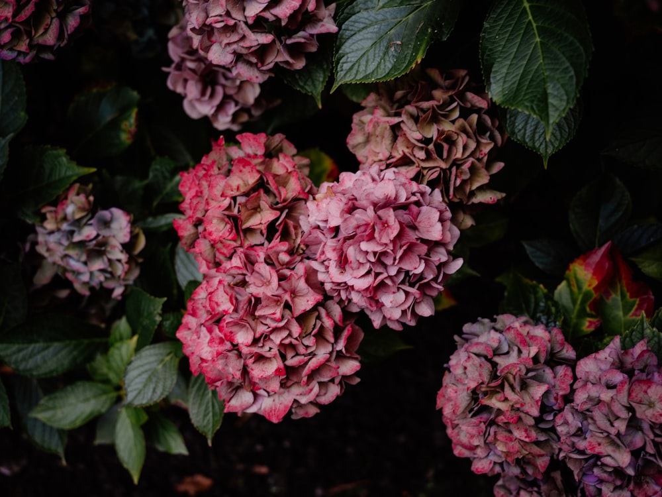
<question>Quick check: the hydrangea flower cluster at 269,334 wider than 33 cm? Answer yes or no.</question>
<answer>No</answer>
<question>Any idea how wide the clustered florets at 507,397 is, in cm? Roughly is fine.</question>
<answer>Around 15 cm</answer>
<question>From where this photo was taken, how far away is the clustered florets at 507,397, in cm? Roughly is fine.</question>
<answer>Around 63 cm</answer>
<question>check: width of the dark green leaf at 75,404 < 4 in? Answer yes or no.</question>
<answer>Yes</answer>
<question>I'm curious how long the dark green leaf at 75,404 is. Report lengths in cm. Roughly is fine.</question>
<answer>Around 10 cm</answer>
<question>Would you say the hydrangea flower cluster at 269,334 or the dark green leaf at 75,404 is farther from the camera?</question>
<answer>The dark green leaf</answer>
